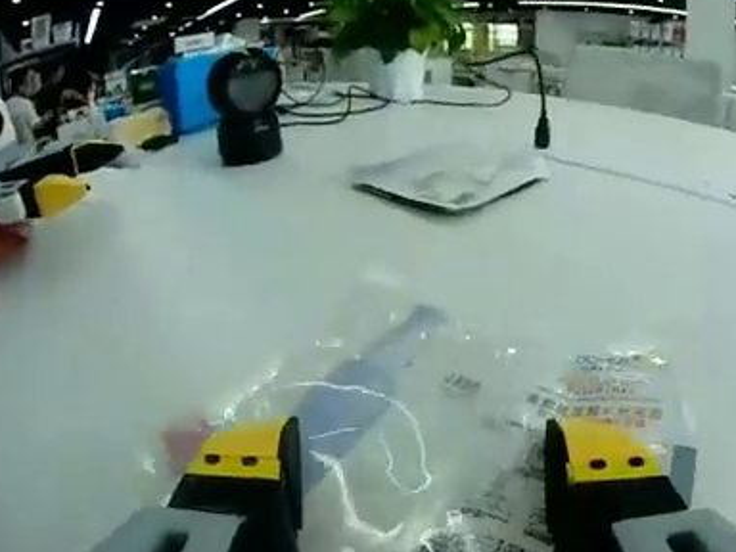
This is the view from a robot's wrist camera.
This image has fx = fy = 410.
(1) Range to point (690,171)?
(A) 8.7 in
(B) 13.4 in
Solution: (B)
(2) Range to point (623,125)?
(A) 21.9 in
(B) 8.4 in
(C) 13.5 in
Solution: (A)
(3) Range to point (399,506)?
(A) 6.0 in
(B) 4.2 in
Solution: (B)
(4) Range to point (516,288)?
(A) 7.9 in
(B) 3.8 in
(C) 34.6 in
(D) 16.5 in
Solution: (A)
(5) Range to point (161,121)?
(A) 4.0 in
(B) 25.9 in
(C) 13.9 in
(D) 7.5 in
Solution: (B)
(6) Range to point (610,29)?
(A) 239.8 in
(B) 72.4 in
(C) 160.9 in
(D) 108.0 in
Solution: (C)
